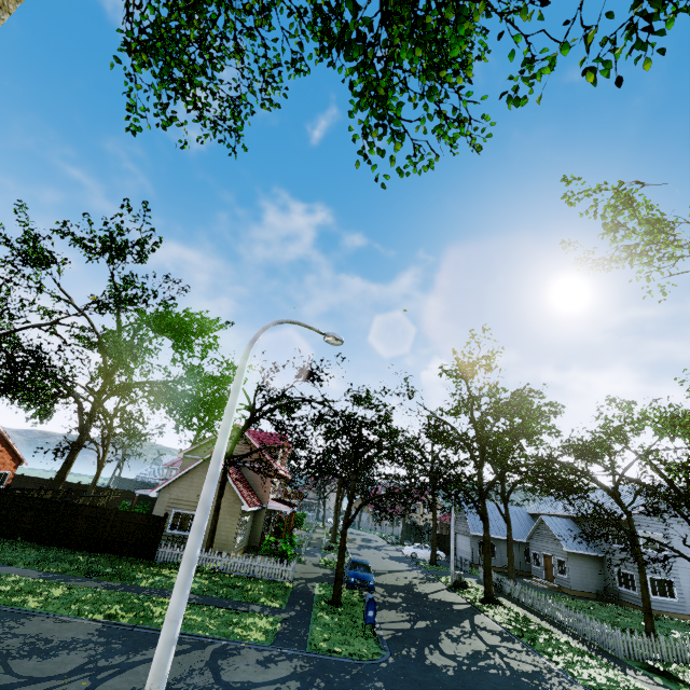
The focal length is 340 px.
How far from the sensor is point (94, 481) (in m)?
29.5

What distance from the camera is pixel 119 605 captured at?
13.2 m

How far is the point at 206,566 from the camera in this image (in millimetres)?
19484

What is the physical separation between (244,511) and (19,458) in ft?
84.0

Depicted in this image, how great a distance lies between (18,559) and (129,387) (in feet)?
56.7

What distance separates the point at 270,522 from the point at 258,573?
10.5 meters

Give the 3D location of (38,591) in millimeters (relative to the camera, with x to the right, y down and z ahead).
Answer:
(-11870, 9534, 13352)

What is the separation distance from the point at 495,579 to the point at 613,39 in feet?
109

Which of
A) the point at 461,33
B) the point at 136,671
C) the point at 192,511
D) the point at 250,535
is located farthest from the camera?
the point at 250,535

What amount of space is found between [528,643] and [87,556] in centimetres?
2260

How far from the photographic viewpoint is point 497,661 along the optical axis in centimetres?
1341

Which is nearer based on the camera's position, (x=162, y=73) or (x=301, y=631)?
(x=162, y=73)

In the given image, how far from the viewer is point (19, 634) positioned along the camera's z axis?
1023cm

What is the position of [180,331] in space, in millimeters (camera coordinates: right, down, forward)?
(-17633, -1445, 37000)

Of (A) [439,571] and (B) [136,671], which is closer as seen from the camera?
(B) [136,671]

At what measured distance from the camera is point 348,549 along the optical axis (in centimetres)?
3856

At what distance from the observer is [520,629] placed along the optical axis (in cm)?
1741

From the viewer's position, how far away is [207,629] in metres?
12.4

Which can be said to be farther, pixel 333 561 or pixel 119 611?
pixel 333 561

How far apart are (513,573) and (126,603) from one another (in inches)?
1135

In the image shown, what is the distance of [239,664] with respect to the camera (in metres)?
10.3

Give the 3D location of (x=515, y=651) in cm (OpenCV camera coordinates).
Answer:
(730, 1310, 1473)

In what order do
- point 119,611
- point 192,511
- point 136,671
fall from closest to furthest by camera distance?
point 136,671 < point 119,611 < point 192,511
